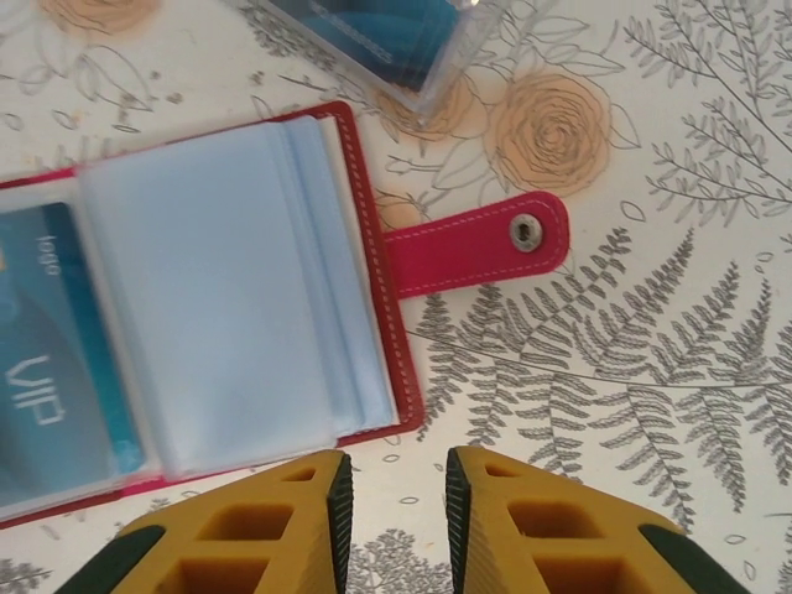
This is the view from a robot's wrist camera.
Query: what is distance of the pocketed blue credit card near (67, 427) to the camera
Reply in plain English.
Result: Along the camera's viewing axis, the pocketed blue credit card near (67, 427) is 5.9 inches out.
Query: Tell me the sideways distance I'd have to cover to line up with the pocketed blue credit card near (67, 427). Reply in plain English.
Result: In the left-right direction, the pocketed blue credit card near (67, 427) is displaced from the claw by 4.0 inches to the left.
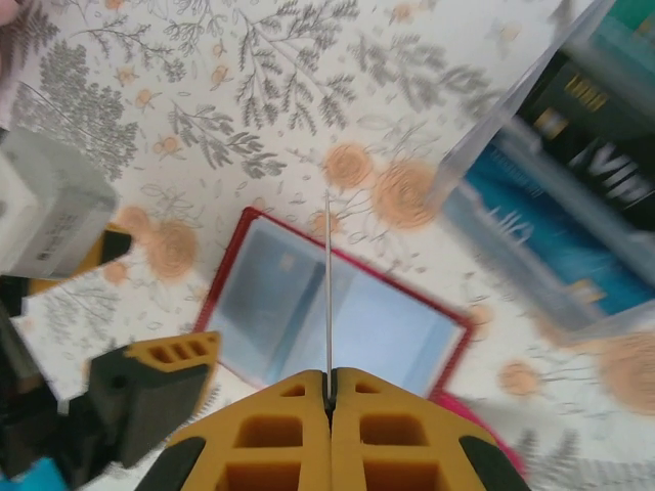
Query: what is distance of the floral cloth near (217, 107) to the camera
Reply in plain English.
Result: Along the camera's viewing axis, the floral cloth is 11.2 inches out.
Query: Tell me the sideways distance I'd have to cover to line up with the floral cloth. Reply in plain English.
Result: In the left-right direction, the floral cloth is displaced from the claw by 3.1 inches to the left.
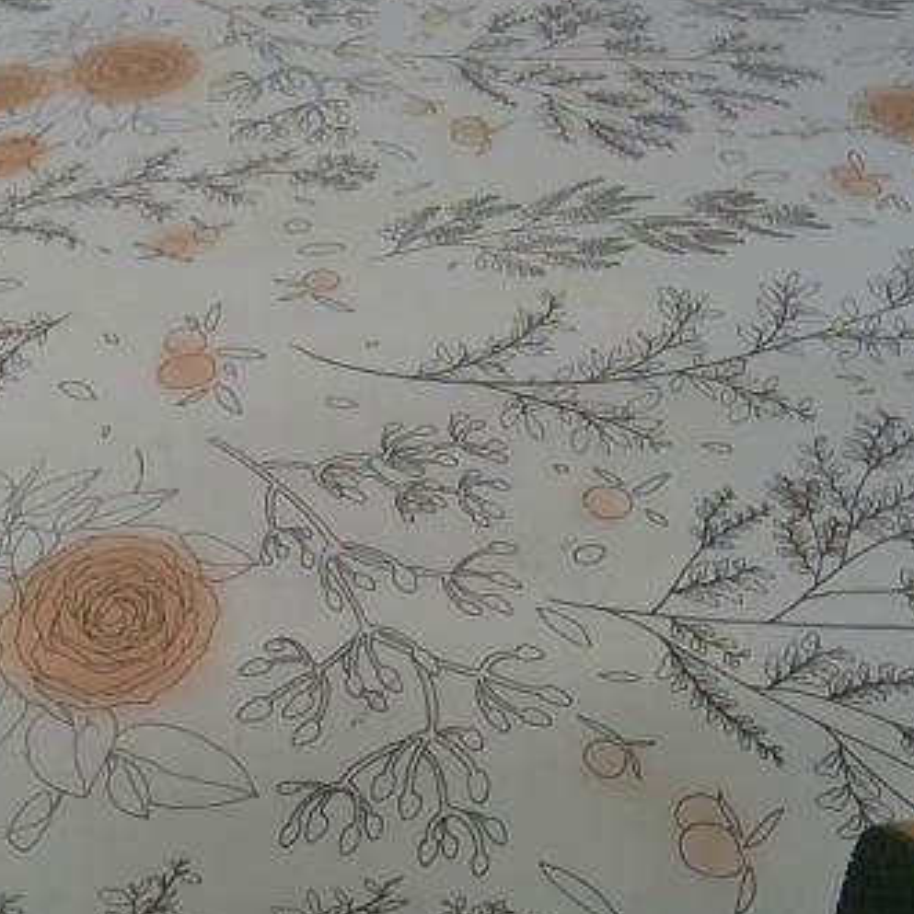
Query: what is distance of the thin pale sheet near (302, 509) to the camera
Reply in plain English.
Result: Along the camera's viewing axis, the thin pale sheet is 8.4 inches out.
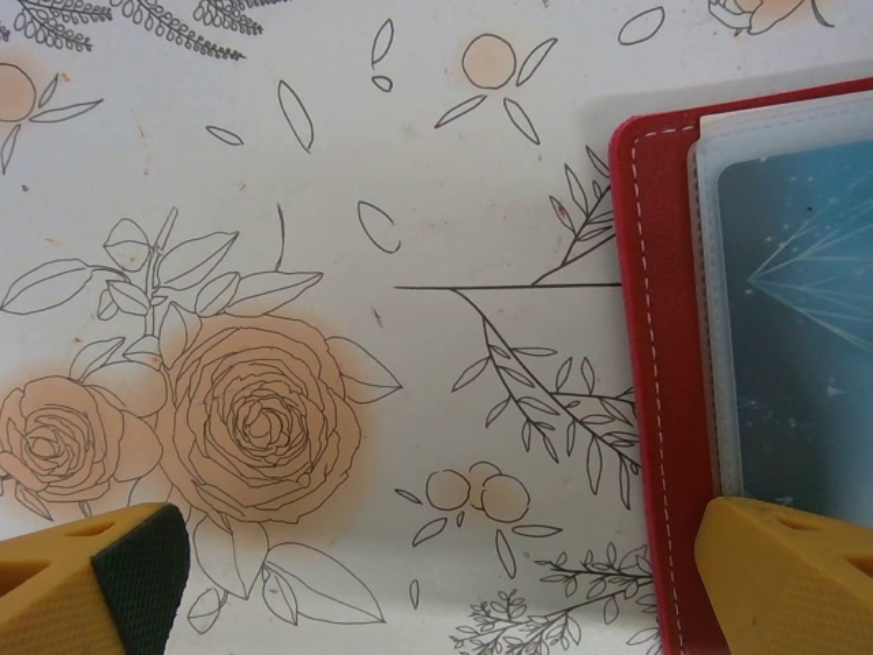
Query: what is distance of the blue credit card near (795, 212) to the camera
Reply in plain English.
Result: Along the camera's viewing axis, the blue credit card is 3.4 inches out.
